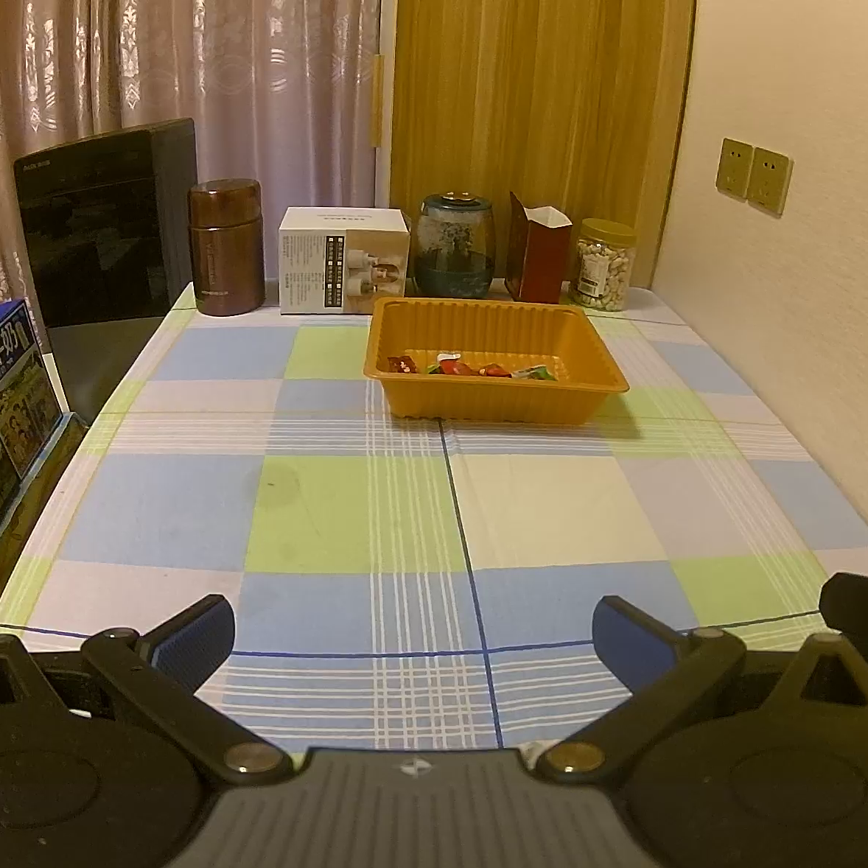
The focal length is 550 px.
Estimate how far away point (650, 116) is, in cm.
73.6
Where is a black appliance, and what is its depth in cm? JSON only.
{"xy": [105, 222], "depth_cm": 82.5}
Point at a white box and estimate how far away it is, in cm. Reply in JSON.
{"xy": [345, 259], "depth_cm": 72.1}
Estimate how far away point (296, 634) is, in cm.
36.5
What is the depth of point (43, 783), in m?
0.05
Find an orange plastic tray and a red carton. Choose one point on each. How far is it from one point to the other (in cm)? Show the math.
Orange plastic tray: pixel (606, 373), depth ≈ 56.5 cm
Red carton: pixel (536, 251), depth ≈ 75.8 cm
Difference in the image plane ≈ 21.9 cm
Depth difference = 75.8 − 56.5 = 19.3 cm
Distance = √(difference in the image plane² + depth difference²) = √(21.9² + 19.3²) = 29.2 cm
